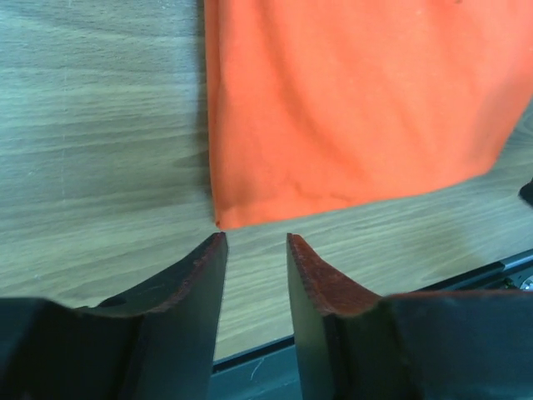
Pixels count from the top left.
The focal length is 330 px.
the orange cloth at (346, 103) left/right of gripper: Right
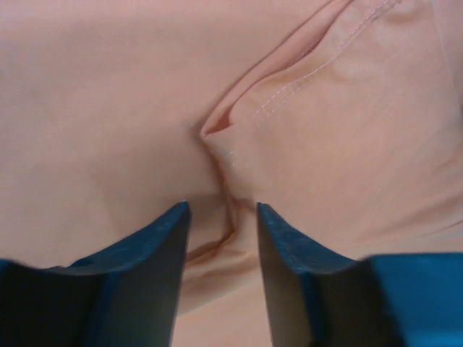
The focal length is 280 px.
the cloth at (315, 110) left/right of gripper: Right
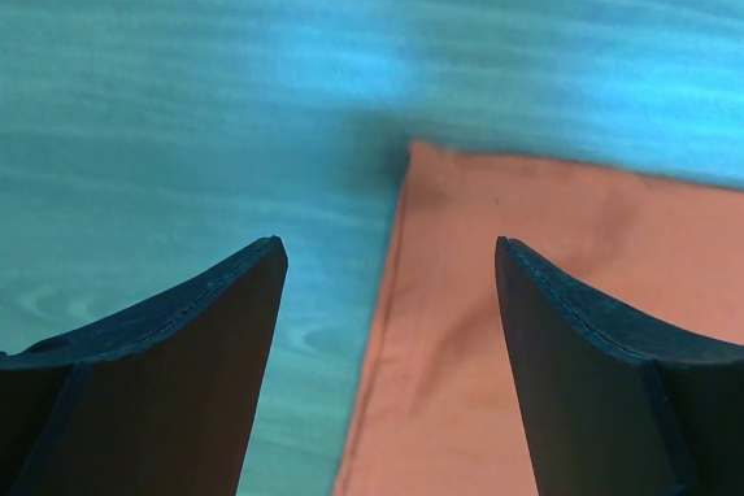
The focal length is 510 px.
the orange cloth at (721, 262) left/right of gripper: Right
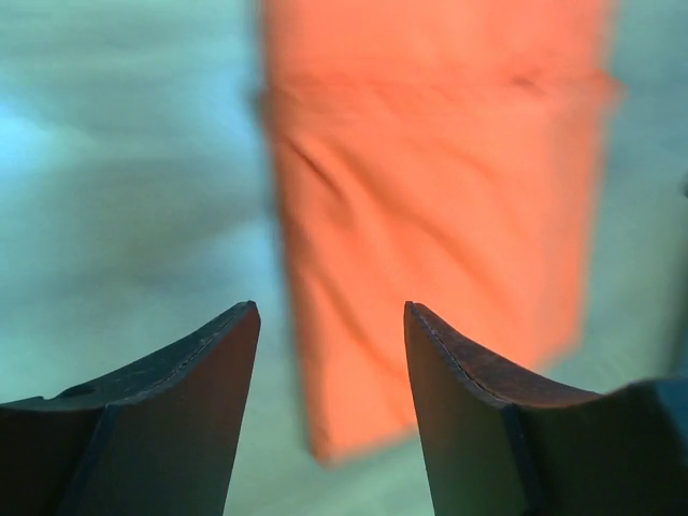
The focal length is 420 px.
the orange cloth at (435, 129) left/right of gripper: Right
